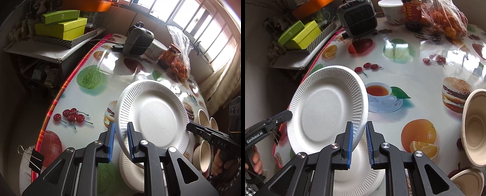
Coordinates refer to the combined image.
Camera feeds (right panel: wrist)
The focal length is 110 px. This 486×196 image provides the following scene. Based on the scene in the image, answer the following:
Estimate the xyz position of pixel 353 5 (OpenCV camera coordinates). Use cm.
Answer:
(-2.9, -26.9, 22.8)

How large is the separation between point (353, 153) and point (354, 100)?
0.106 meters

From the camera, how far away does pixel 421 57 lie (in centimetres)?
22.8

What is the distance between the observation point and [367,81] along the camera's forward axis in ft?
0.799

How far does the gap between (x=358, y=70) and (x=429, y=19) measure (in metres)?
0.300

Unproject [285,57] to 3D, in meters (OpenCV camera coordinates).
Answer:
(-0.556, -0.286, 0.566)

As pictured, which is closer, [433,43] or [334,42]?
[433,43]

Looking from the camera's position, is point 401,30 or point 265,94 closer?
point 401,30

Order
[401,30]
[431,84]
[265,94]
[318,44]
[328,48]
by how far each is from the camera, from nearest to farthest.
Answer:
[431,84] < [401,30] < [328,48] < [318,44] < [265,94]

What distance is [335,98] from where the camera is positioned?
6.49 inches

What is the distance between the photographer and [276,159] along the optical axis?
222 mm

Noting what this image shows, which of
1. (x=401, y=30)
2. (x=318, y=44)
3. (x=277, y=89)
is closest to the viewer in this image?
(x=401, y=30)

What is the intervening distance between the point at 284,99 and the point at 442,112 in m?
1.235

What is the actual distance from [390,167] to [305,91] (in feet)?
0.636

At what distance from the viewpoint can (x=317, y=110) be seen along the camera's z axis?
0.169 m

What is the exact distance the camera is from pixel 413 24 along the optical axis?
264 mm

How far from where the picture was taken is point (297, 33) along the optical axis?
36.9 cm

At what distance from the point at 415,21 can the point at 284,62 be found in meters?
0.734

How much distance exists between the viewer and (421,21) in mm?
246

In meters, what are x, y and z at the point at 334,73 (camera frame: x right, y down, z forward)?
(-0.051, -0.041, 0.172)

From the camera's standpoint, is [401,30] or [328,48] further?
[328,48]

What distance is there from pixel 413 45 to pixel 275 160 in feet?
1.846

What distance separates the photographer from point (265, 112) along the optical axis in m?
0.710
